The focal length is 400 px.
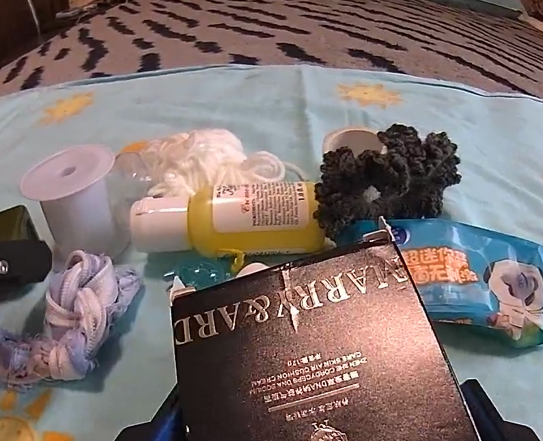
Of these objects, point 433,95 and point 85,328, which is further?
point 433,95

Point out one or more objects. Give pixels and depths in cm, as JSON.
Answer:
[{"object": "blue wipes packet", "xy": [493, 281], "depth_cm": 12.8}, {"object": "yellow bottle", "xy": [246, 221], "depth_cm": 15.6}, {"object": "dark scrunchie", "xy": [389, 177], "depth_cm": 13.6}, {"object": "white spool", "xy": [73, 196], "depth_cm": 15.5}, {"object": "black box", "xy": [317, 378], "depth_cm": 9.1}, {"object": "knotted blue-white cloth", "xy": [70, 326], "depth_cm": 12.4}]

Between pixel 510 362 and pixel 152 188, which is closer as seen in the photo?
pixel 510 362

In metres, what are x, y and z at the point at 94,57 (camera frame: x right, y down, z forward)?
(-0.278, -0.262, 0.549)

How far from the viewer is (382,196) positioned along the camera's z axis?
146 mm

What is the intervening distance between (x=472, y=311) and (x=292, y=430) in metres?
0.074

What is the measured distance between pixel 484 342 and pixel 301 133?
6.97 inches

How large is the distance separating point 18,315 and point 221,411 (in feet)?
0.392

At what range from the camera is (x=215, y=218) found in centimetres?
15.6

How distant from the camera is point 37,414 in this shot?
0.113 m

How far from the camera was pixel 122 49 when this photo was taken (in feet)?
1.909

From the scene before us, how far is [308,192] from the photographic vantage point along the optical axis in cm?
16.2

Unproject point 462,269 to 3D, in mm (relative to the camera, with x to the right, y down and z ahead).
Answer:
(68, 16, 131)

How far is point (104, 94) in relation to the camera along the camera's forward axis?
1.218ft

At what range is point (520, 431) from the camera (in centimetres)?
6.9

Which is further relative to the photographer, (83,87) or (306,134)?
(83,87)

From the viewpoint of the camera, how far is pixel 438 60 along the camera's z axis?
0.448 m
